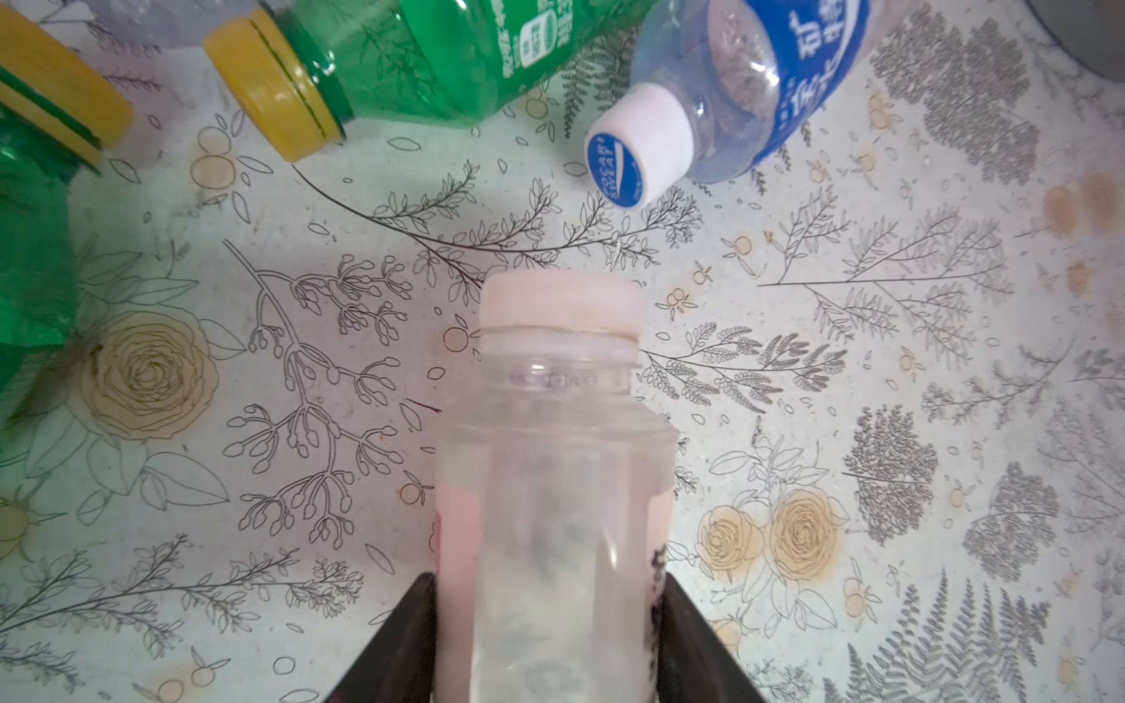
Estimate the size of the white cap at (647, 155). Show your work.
Physical span ≈ 2.9 cm
Opposite edges: (609, 109), (672, 184)
Span in the image = √((672 - 609)² + (184 - 109)²) = 98 px
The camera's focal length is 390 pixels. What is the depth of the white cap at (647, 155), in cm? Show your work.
Depth = focal length · physical span / span in the image = 390 · 2.9 / 98 = 11.5 cm
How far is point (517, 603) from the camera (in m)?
0.070
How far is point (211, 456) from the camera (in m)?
0.129
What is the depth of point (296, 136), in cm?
10.5
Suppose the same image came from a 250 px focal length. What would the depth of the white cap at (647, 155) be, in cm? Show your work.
Depth = focal length · physical span / span in the image = 250 · 2.9 / 98 = 7.4 cm
